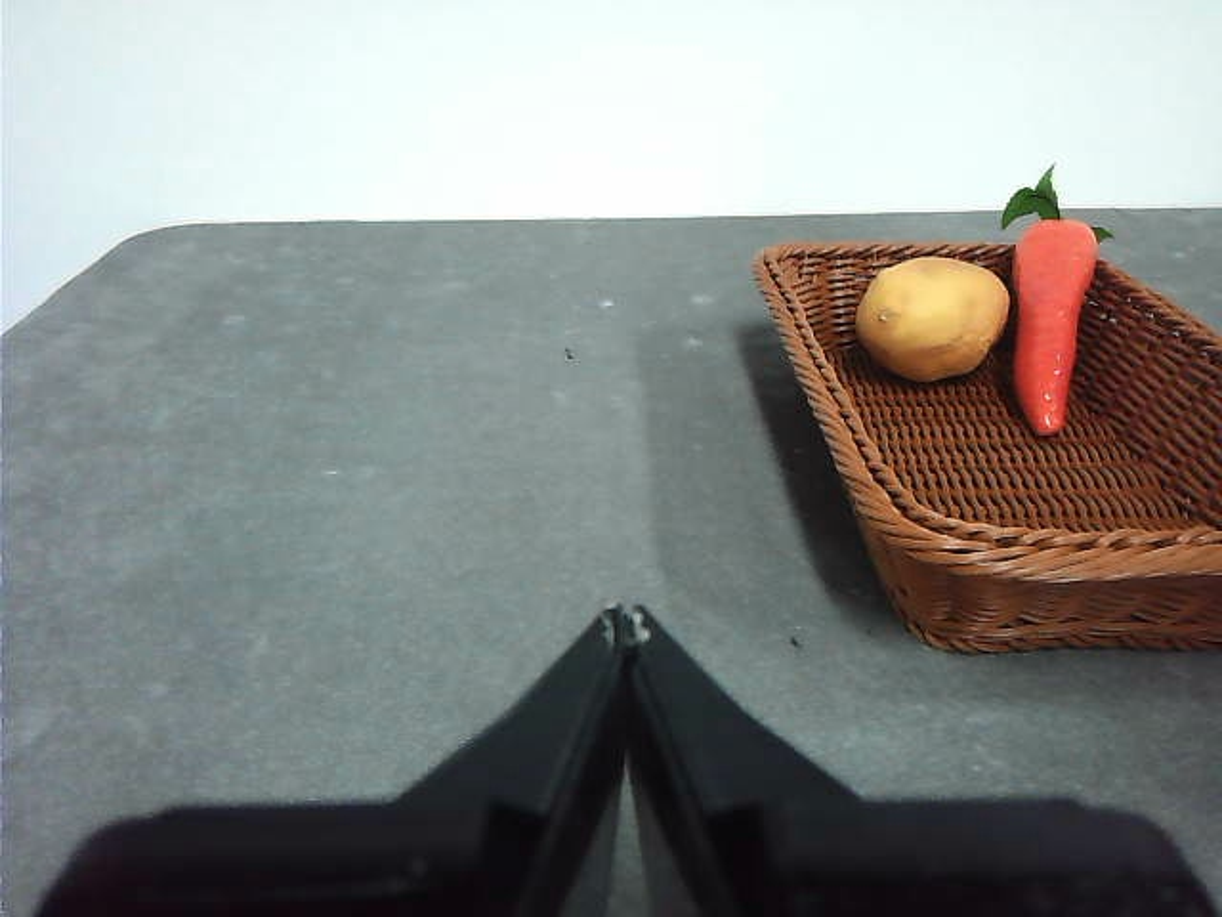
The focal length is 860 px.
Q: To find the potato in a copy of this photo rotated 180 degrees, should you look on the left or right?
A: Left
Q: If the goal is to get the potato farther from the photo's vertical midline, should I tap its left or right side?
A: Left
